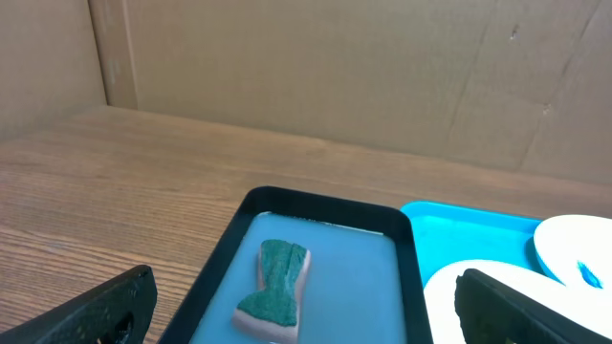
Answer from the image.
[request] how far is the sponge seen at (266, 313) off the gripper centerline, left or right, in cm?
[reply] It comes to 3.1 cm left.
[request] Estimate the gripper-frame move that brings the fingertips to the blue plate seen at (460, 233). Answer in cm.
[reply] Go 19.5 cm right, 17.1 cm down and 25.0 cm forward.
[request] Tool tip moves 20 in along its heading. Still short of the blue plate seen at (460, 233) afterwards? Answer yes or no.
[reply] no
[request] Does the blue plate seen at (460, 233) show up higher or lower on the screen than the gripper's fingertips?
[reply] The blue plate seen at (460, 233) is higher in the 2D image.
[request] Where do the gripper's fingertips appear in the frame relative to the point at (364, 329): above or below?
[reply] The gripper's fingertips appear above the point at (364, 329) in the frame.
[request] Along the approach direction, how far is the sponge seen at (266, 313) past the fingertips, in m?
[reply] Around 0.097 m forward.
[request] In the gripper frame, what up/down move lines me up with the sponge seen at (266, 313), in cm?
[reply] The up/down offset of the sponge seen at (266, 313) from the tool axis, in the gripper's frame, is 13.2 cm down.
